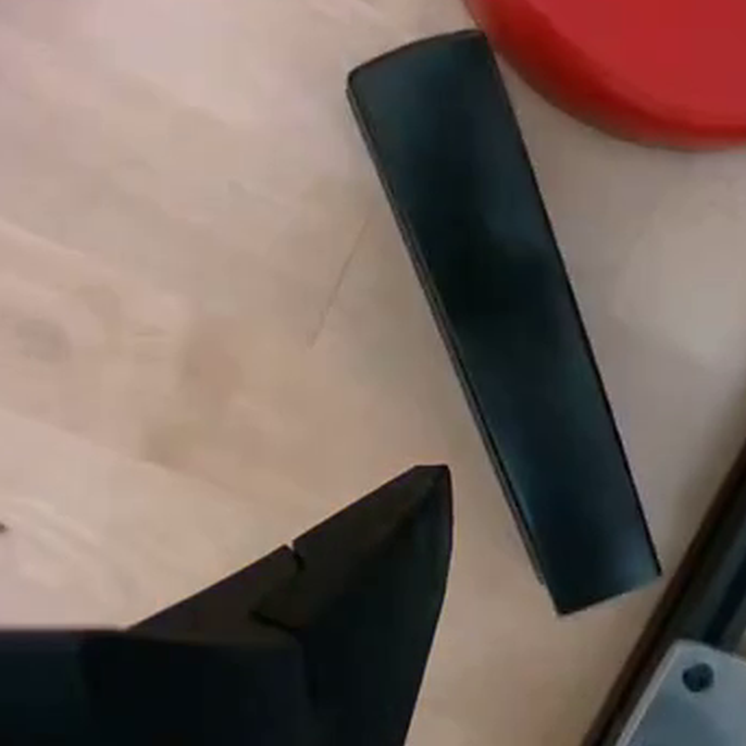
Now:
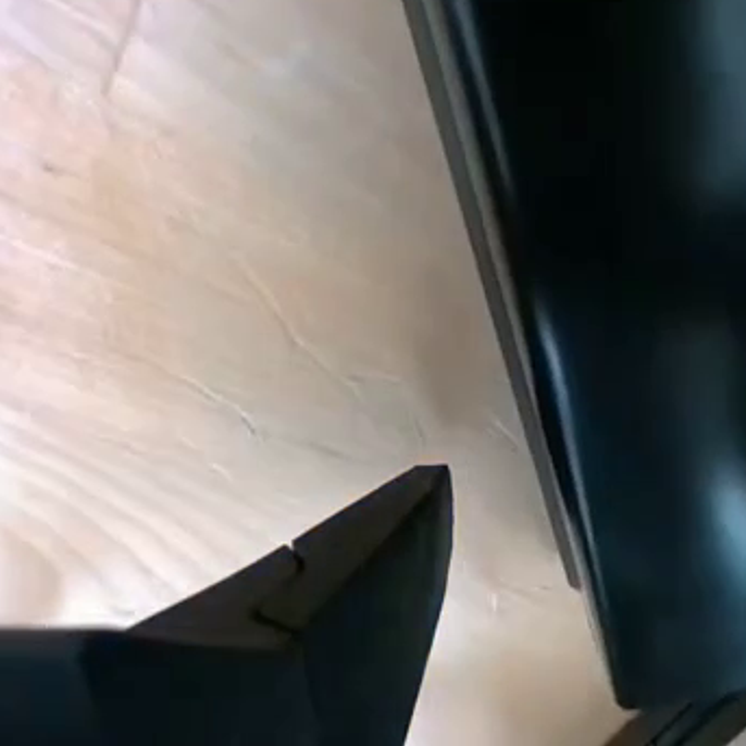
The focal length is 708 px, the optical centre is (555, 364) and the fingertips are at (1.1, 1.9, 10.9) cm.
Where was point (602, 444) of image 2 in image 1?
[515, 436]
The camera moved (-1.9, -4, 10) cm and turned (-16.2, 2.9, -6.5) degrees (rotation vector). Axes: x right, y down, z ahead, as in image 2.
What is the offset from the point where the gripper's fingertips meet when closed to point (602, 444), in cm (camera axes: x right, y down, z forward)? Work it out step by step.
In image 1: (515, 436)
Lens distortion: small
Corrected for the turn = (515, 436) rotated by (16.2, -2.9, 6.5) degrees = (482, 227)
Disparity in y = 227 - 444 = -217 px
Pixels from centre = 227 - 364 = -137 px
Depth = (focal length * move down - pixels from centre * move ahead) / disparity = (708 * (-4) - (-137) * 10) / (-217) = (-2832 - (-1370)) / (-217) = -1462 / (-217) = 6.7 cm
Right of the camera = (x - centre x) * depth / focal length = (602 - 555) * 6.7 / 708 = 0.4 cm
Down from the camera = (y - centre y) * depth / focal length = (444 - 364) * 6.7 / 708 = 0.8 cm
Offset = (right, down, depth) - fingertips = (0.4, 0.8, 6.7) - (1.1, 1.9, 10.9) = (-0.7, -1.1, -4.2) cm
Between the fingers? no
